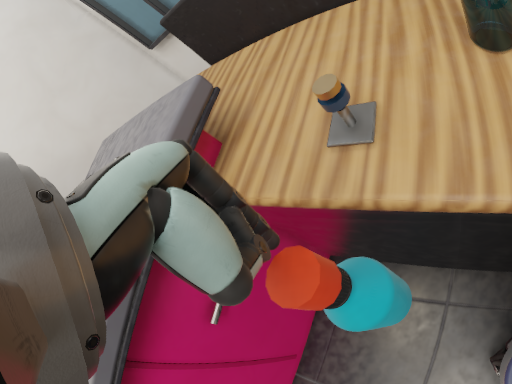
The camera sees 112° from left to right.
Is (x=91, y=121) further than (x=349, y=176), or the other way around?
(x=91, y=121)

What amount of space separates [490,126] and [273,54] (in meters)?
0.647

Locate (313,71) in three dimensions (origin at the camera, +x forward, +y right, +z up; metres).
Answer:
(0.572, 0.138, 0.288)

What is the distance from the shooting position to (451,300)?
2.350 ft

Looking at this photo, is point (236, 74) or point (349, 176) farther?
point (236, 74)

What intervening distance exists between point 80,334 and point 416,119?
45.1 centimetres

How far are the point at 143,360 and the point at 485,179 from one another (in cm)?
75.7

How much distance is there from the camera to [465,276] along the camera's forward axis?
2.346 feet

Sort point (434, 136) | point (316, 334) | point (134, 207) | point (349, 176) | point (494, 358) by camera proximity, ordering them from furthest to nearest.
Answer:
point (316, 334), point (494, 358), point (349, 176), point (434, 136), point (134, 207)

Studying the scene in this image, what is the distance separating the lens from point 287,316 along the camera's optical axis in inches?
35.83

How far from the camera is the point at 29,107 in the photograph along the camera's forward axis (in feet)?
3.518

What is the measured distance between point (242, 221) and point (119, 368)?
1.707 ft

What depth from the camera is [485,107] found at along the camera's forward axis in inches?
10.74

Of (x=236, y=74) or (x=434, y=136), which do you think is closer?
(x=434, y=136)

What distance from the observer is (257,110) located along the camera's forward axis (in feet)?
2.144

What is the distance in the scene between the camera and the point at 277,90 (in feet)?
2.081

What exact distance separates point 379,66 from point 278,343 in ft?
3.095

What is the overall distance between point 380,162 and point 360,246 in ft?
1.625

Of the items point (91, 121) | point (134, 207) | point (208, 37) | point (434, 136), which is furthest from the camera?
point (91, 121)

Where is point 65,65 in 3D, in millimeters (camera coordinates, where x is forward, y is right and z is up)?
(1206, -1197, 795)

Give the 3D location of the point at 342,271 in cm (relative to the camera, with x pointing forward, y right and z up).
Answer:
(15.2, 5.4, -5.0)

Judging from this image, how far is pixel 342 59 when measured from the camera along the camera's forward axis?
0.523m

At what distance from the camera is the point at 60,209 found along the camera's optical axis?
0.145 feet
